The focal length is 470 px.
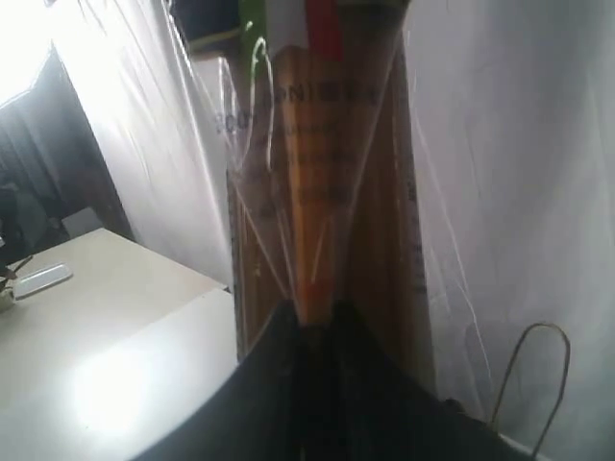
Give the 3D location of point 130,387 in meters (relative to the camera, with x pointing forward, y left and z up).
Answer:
(0.942, 0.348, -0.350)

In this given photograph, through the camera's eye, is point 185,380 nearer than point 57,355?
Yes

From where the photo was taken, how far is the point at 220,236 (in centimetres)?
142.9

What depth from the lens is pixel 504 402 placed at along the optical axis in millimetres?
726

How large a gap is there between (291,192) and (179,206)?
62.70 inches

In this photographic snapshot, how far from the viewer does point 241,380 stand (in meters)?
0.081

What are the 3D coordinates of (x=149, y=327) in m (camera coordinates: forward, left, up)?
(1.176, 0.389, -0.289)

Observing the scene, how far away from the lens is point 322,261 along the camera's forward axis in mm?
112

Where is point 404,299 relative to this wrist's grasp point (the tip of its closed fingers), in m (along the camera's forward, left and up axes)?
(0.006, -0.024, 0.010)

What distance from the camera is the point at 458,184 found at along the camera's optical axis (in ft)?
2.073

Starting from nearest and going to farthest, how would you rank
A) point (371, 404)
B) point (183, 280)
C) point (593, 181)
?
point (371, 404) < point (593, 181) < point (183, 280)

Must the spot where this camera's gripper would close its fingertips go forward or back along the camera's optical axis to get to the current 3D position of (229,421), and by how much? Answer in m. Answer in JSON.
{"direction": "back", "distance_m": 0.051}

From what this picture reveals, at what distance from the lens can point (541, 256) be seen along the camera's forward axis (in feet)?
1.895

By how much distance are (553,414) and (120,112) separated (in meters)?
1.691

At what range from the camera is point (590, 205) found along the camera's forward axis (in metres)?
0.506

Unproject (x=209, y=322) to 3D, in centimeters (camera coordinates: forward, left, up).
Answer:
(111.0, 22.9, -26.3)

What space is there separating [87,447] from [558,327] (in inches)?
29.80

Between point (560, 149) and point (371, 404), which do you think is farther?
point (560, 149)

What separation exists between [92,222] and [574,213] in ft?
9.067

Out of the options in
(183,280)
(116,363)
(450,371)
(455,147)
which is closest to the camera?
(455,147)

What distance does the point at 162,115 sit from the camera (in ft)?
4.796

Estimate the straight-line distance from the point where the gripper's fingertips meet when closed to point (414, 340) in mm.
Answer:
28

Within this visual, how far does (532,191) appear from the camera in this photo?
1.812 ft

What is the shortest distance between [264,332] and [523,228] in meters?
0.553

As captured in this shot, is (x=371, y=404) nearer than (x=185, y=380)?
Yes

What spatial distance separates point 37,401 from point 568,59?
3.639 ft

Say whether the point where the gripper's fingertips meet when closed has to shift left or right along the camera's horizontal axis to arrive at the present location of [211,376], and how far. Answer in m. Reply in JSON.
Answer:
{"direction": "left", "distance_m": 0.180}
